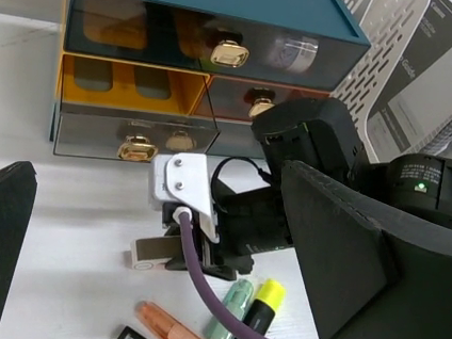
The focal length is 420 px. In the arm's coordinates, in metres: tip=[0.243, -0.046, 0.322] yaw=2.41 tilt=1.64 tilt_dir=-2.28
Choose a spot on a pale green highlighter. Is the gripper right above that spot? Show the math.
Pale green highlighter: pixel (238, 299)
Going straight down, the gripper lands: below the picture
Error right in the picture ≈ 0.179 m
Error up in the picture ≈ 0.082 m
Picture right, in the arm's axes = (cos(yaw), sin(yaw)) = (cos(2.41), sin(2.41)) = (-0.744, 0.668)
Picture up, in the arm's axes = (-sin(yaw), cos(yaw)) = (-0.668, -0.744)
Move = error right × picture right + error up × picture up = 0.179 × (-0.744, 0.668) + 0.082 × (-0.668, -0.744) = (-0.188, 0.059) m
Target = tip + move = (0.243, -0.046) + (-0.188, 0.059) = (0.055, 0.013) m
Length of the move = √((-0.188)² + 0.059²) = 0.197 m
Lined up (within 0.02 m)? 0.197 ≥ 0.02, so no
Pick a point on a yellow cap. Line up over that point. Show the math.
Yellow cap: pixel (271, 293)
Going straight down, the gripper lands: below the picture
Error right in the picture ≈ 0.219 m
Error up in the picture ≈ 0.091 m
Picture right, in the arm's axes = (cos(yaw), sin(yaw)) = (cos(2.41), sin(2.41)) = (-0.744, 0.668)
Picture up, in the arm's axes = (-sin(yaw), cos(yaw)) = (-0.668, -0.744)
Move = error right × picture right + error up × picture up = 0.219 × (-0.744, 0.668) + 0.091 × (-0.668, -0.744) = (-0.224, 0.079) m
Target = tip + move = (0.243, -0.046) + (-0.224, 0.079) = (0.019, 0.033) m
Length of the move = √((-0.224)² + 0.079²) = 0.238 m
Lined up before the move (within 0.02 m)? 0.238 ≥ 0.02, so no
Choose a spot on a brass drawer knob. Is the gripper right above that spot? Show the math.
Brass drawer knob: pixel (136, 149)
Going straight down, the gripper lands: below the picture
Error right in the picture ≈ 0.033 m
Error up in the picture ≈ 0.170 m
Picture right, in the arm's axes = (cos(yaw), sin(yaw)) = (cos(2.41), sin(2.41)) = (-0.744, 0.668)
Picture up, in the arm's axes = (-sin(yaw), cos(yaw)) = (-0.668, -0.744)
Move = error right × picture right + error up × picture up = 0.033 × (-0.744, 0.668) + 0.170 × (-0.668, -0.744) = (-0.138, -0.104) m
Target = tip + move = (0.243, -0.046) + (-0.138, -0.104) = (0.105, -0.150) m
Length of the move = √((-0.138)² + (-0.104)²) = 0.173 m
Lined up (within 0.02 m)? 0.173 ≥ 0.02, so no
